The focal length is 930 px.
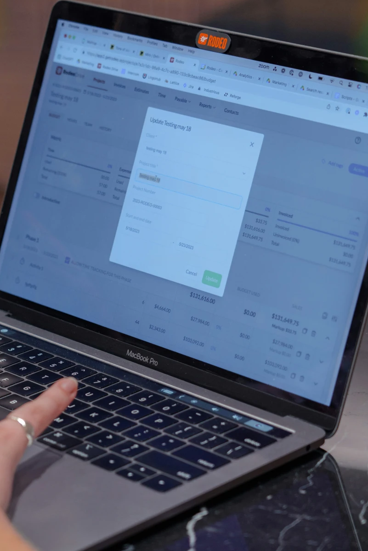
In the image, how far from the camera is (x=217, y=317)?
2.26 feet

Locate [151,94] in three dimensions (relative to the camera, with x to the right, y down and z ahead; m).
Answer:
(-0.03, -0.14, 0.73)

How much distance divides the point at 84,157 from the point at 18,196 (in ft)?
0.26

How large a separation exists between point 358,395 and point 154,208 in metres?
0.23

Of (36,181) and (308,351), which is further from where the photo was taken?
(36,181)

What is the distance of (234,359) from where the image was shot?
68 cm

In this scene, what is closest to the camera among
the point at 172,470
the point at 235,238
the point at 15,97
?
the point at 172,470

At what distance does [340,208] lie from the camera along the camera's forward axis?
65 cm

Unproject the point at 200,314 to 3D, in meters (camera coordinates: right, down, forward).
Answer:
(0.01, 0.03, 0.70)

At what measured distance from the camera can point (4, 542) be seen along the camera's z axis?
0.42m

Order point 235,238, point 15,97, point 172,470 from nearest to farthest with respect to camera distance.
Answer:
point 172,470
point 235,238
point 15,97

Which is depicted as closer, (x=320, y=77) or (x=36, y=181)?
(x=320, y=77)

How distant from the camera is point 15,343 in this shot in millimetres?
756

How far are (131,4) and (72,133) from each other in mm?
1112

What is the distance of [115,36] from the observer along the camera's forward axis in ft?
2.49

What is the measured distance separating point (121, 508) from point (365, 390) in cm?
30

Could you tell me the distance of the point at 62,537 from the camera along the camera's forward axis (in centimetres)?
51

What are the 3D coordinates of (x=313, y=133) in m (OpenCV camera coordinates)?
(0.09, -0.10, 0.66)

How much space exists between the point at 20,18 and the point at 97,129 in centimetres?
94

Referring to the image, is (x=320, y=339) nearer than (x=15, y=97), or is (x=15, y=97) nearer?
(x=320, y=339)

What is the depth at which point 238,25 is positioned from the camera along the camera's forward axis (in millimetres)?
1608

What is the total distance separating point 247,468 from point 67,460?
0.38 feet

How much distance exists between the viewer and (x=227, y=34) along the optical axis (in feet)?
2.32
